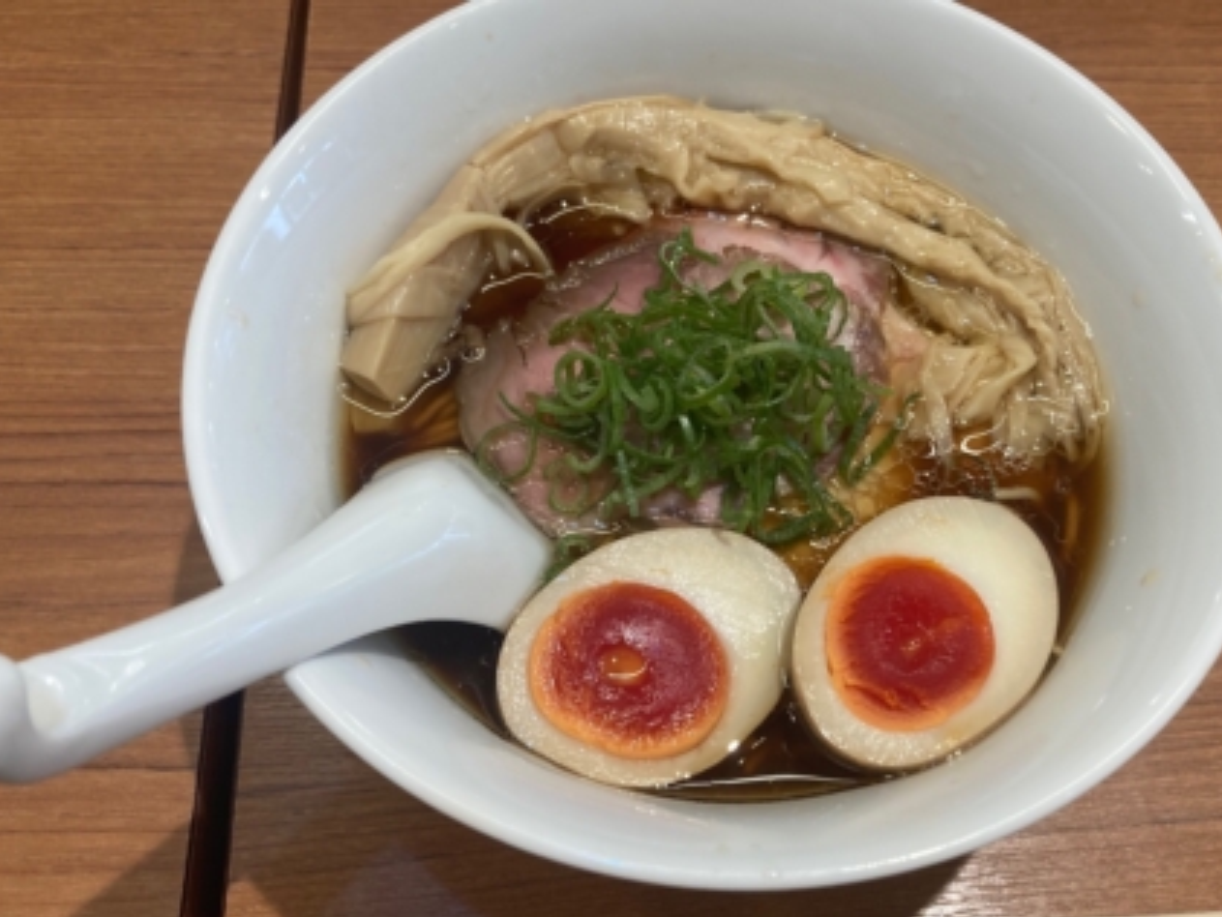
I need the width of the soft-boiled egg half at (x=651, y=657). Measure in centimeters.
4.3

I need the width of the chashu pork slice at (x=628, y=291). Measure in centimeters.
6.2

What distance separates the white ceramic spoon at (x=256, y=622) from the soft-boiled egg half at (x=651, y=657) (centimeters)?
7.0

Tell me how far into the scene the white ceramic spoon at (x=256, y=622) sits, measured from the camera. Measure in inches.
8.8

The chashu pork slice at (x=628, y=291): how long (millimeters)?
91

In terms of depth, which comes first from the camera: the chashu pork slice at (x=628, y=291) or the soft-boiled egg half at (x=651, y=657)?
soft-boiled egg half

